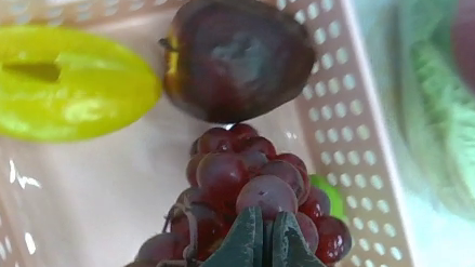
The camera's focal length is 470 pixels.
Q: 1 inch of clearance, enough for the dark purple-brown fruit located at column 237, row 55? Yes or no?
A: no
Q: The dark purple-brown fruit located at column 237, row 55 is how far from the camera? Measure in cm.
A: 23.3 centimeters
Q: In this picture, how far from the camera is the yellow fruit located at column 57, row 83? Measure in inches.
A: 8.7 inches
